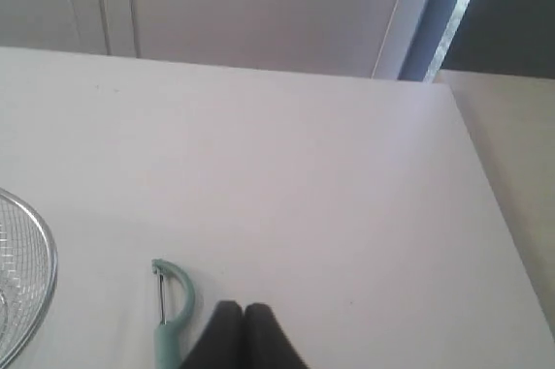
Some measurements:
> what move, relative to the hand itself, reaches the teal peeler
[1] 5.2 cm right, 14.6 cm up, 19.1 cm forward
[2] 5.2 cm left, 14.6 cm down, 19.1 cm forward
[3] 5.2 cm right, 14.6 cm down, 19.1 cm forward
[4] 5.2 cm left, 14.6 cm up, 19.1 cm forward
2
